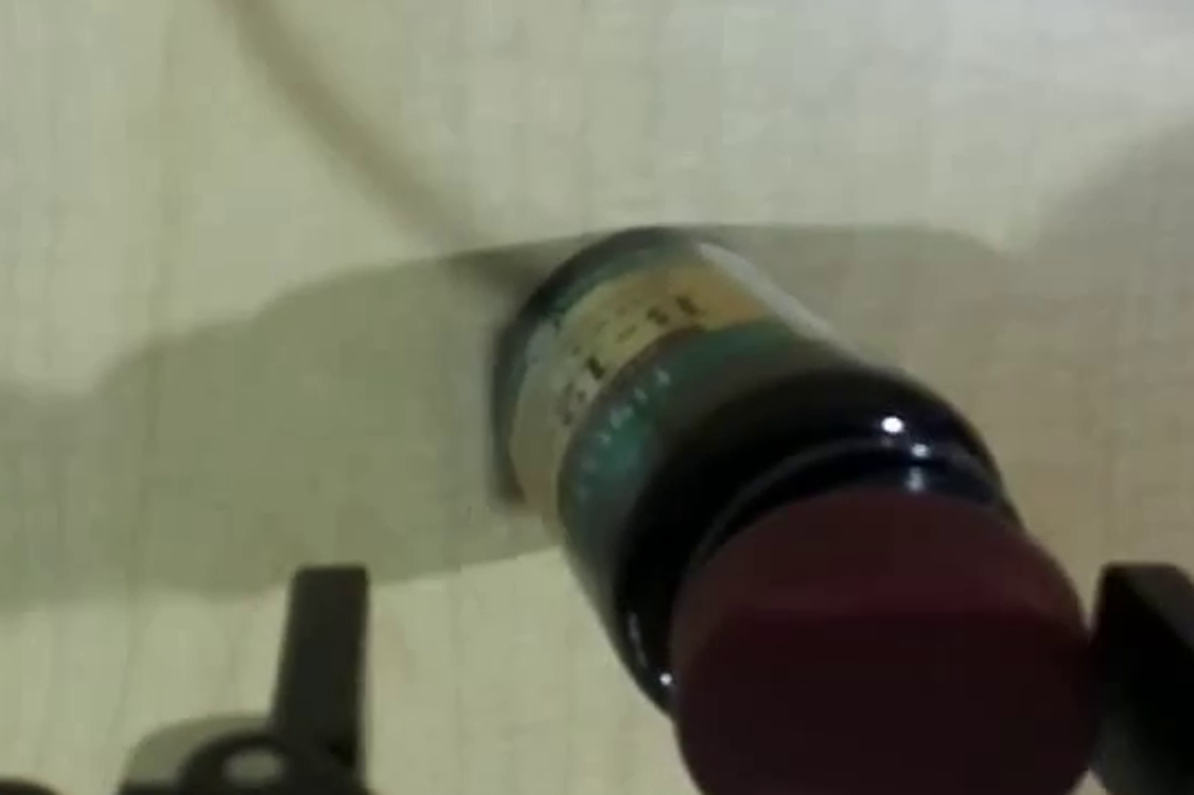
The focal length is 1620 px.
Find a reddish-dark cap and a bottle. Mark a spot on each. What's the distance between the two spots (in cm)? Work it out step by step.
Reddish-dark cap: pixel (882, 646), depth ≈ 15.2 cm
Bottle: pixel (763, 485), depth ≈ 16.5 cm
Difference across the image ≈ 1.8 cm
Depth difference = 16.5 - 15.2 = 1.3 cm
Straight-line distance = √(difference across the image² + depth difference²) = √(1.8² + 1.3²) = 2.2 cm
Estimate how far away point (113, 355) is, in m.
0.23
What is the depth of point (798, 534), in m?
0.16
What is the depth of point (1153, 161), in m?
0.24
